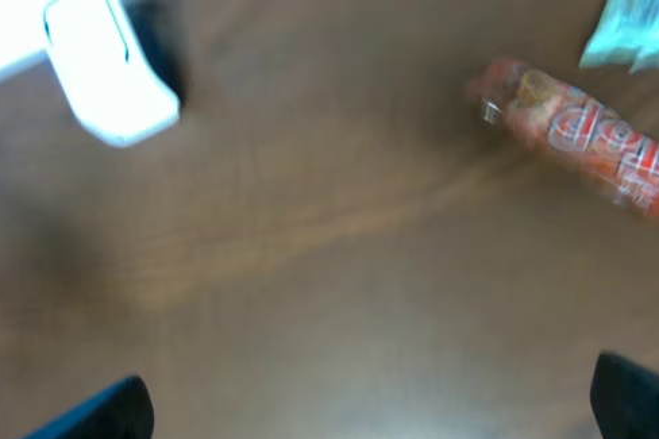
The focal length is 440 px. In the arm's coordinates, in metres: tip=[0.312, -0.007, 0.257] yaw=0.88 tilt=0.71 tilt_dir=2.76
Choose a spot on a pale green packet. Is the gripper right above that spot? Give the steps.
Pale green packet: at (639, 38)
Going straight down, the gripper lands at: (444, 364)
Error right in the picture ≈ 0.158 m
Error up in the picture ≈ 0.239 m
Picture right, in the arm's axes = (cos(yaw), sin(yaw)) = (cos(0.88), sin(0.88)) = (0.637, 0.771)
Picture up, in the arm's axes = (-sin(yaw), cos(yaw)) = (-0.771, 0.637)
Move = error right × picture right + error up × picture up = 0.158 × (0.637, 0.771) + 0.239 × (-0.771, 0.637) = (-0.084, 0.274) m
New position = tip + move = (0.312, -0.007) + (-0.084, 0.274) = (0.228, 0.267) m
Length of the move = √((-0.084)² + 0.274²) = 0.287 m
Lined up (within 0.02 m)? 0.287 ≥ 0.02, so no
